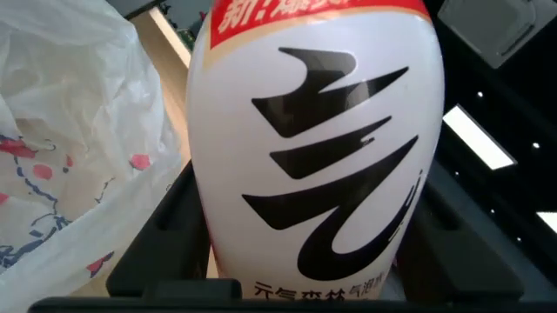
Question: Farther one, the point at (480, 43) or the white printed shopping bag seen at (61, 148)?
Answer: the point at (480, 43)

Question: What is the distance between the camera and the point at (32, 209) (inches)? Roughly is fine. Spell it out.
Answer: nine inches

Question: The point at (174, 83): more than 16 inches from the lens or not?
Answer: yes

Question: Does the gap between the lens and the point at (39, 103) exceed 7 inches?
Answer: yes

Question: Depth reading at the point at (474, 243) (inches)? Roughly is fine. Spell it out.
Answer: three inches

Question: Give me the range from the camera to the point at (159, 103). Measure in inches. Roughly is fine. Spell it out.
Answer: twelve inches

